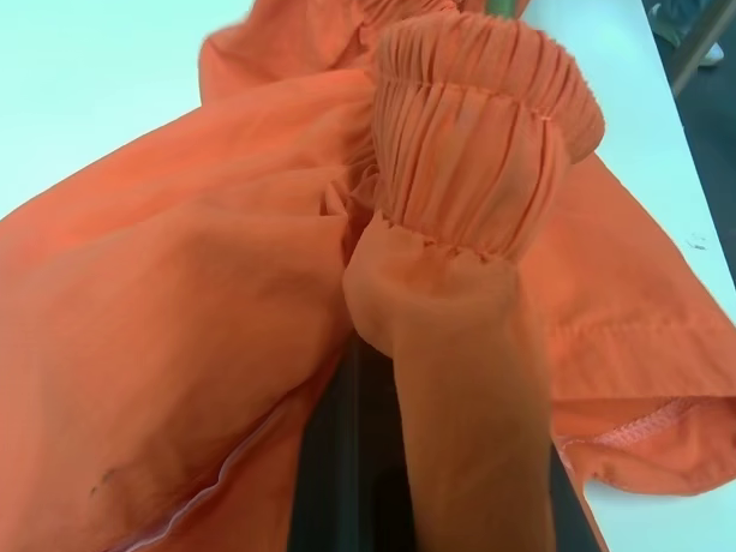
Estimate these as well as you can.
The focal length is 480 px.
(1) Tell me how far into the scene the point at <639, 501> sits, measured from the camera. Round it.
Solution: 0.14 metres
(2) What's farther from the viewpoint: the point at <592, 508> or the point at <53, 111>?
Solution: the point at <53, 111>
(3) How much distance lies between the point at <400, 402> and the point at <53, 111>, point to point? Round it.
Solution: 0.25 metres
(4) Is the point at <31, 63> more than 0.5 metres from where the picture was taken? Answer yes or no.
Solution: no
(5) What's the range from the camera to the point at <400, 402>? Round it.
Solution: 0.06 metres
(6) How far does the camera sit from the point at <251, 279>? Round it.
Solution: 0.08 metres
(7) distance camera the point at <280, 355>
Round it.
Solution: 0.08 metres
